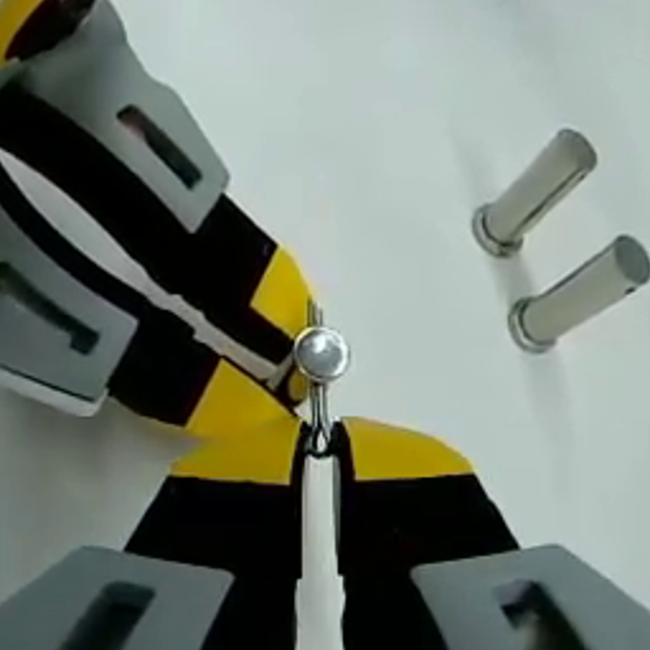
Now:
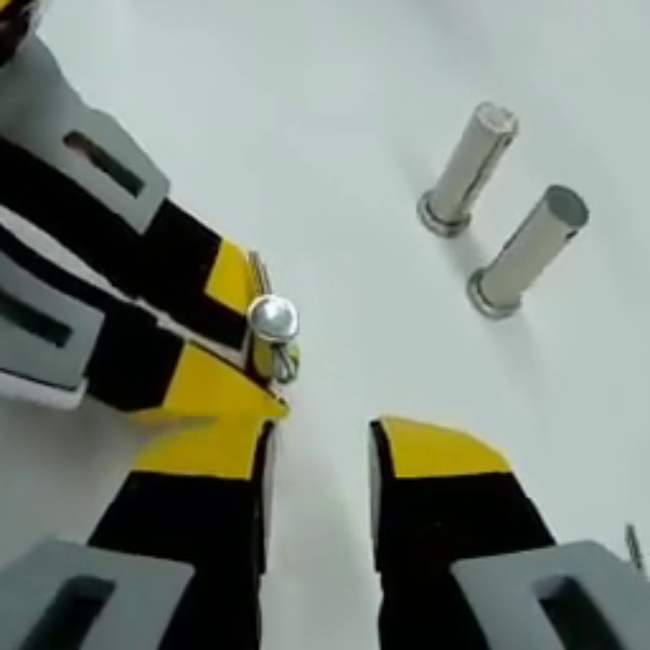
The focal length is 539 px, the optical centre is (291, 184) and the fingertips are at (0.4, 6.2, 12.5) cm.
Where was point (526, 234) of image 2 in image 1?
[583, 277]
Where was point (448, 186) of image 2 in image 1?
[509, 205]
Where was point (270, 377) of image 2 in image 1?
[300, 401]
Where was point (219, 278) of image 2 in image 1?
[267, 291]
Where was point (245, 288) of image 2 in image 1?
[293, 308]
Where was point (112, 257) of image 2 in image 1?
[155, 251]
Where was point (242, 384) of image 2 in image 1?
[273, 408]
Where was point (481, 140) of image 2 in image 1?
[556, 169]
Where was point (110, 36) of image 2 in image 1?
out of view
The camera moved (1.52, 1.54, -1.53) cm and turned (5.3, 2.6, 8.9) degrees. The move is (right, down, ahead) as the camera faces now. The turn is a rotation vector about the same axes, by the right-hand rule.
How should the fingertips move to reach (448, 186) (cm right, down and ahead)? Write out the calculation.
Same point in image 1: (509, 205)
Lens distortion: too large to triangulate
Depth ≈ 23.0 cm
Right of the camera ≈ 6.9 cm
Down from the camera ≈ 0.1 cm
Offset = (right, down, depth) - fingertips = (6.9, 0.1, 23.0) - (0.4, 6.2, 12.5) = (6.5, -6.1, 10.5) cm
Between the fingers? no
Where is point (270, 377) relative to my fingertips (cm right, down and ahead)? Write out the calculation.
Same point in image 1: (300, 401)
Lens distortion: small
Corrected for the turn = (300, 401) rotated by (-5.3, -2.6, -8.9) degrees = (314, 459)
Shift in y = 459 - 377 = 82 px
Pixels from centre = 459 - 184 = 275 px
Depth = (focal length * move down - pixels from centre * move ahead) / shift = (539 * 1.54 - 275 * (-1.53)) / 82 = (830.06 - (-420.75)) / 82 = 1250.81 / 82 = 15.3 cm
Right of the camera ≈ -0.6 cm
Down from the camera ≈ 5.7 cm
Offset = (right, down, depth) - fingertips = (-0.6, 5.7, 15.3) - (0.4, 6.2, 12.5) = (-1.0, -0.5, 2.8) cm
Between the fingers? no
